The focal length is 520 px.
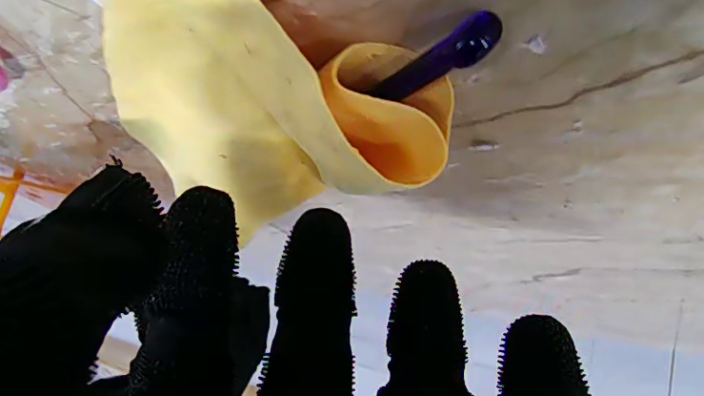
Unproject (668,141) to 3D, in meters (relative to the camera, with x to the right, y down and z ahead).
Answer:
(0.069, -0.012, 0.125)

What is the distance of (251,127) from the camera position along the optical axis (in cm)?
14.4

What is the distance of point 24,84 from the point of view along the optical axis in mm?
187

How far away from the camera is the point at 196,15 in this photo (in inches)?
4.47

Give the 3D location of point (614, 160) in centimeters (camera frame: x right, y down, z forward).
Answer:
(6.4, -0.9, 13.9)

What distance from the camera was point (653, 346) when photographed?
1.247 ft

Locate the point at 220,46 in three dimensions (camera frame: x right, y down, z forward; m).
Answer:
(-0.031, -0.035, 0.122)

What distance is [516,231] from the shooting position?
213 mm

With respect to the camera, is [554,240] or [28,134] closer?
[554,240]

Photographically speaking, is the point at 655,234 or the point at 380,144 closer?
the point at 380,144

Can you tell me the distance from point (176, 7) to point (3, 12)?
0.210ft

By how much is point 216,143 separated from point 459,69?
72mm

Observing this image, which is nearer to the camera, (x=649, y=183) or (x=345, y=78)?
(x=345, y=78)

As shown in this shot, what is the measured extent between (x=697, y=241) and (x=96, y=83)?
0.203m

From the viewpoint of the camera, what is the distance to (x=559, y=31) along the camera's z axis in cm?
9.9

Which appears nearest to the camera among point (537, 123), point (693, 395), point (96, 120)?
point (537, 123)

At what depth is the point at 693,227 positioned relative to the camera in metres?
0.168

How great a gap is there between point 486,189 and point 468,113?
0.051 metres

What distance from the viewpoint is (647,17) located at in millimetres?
91

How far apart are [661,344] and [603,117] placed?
314 millimetres

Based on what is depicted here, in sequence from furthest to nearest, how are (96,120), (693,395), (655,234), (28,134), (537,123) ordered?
(693,395)
(28,134)
(96,120)
(655,234)
(537,123)

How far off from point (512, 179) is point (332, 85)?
0.078 meters

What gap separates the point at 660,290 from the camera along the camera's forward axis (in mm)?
244
